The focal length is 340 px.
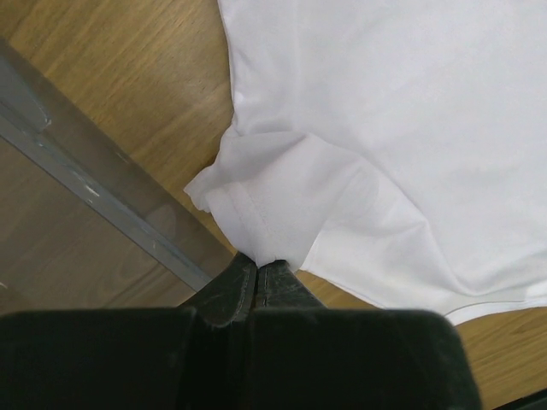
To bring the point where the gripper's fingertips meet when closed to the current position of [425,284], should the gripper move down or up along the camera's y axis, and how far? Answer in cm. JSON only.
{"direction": "down", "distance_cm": 4.5}

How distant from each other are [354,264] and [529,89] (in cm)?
16.2

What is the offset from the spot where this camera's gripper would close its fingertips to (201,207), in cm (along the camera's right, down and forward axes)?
(-4.5, -1.8, 7.7)

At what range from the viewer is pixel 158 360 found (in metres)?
0.03

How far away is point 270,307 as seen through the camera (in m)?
0.08

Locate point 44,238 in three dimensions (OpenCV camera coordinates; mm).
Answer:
(-169, 21, 241)

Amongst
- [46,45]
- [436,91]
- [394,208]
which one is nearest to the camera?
[46,45]

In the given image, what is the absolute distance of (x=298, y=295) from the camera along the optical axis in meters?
0.09

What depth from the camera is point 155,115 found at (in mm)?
202

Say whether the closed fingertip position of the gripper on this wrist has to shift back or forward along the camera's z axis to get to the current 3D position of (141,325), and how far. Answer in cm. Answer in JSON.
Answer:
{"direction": "back", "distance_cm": 11.6}

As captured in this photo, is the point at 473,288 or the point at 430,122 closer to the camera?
the point at 430,122

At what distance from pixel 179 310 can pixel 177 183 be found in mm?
199

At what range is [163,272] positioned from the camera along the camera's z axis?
0.851ft

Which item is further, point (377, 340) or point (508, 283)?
point (508, 283)

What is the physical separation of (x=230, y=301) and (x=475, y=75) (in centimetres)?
21.1

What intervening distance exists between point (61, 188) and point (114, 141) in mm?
53

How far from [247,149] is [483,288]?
229 millimetres

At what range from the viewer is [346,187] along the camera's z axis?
225 millimetres

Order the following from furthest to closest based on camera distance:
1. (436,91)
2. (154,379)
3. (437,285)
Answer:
(437,285), (436,91), (154,379)

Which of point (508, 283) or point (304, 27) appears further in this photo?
point (508, 283)

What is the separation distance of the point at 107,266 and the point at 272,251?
186mm

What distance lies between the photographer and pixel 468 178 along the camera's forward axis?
0.781 ft

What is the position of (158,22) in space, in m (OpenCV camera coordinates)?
(-0.063, -0.101, 0.179)

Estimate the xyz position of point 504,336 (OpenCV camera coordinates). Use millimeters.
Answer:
(217, 121, 314)

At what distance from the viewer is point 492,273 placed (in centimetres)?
27.3

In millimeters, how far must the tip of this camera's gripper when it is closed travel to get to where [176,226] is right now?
112

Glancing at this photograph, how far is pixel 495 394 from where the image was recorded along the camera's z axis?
359 mm
